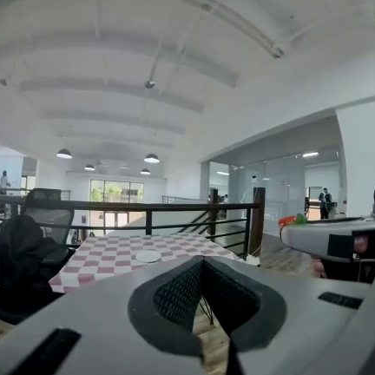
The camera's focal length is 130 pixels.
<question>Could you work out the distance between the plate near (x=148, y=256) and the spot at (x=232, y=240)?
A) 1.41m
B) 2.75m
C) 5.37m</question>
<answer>B)</answer>
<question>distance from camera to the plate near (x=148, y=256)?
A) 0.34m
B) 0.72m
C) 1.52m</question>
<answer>B)</answer>
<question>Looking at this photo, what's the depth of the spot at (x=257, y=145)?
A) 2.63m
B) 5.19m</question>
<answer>A)</answer>
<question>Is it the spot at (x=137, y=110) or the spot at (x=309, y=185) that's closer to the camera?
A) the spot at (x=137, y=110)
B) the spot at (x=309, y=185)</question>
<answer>A)</answer>
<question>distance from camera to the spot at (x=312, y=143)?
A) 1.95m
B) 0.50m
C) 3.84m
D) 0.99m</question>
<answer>A)</answer>
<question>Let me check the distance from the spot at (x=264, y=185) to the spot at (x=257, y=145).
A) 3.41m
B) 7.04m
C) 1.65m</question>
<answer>C)</answer>
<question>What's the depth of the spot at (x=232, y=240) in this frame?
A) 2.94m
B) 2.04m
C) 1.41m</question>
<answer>A)</answer>
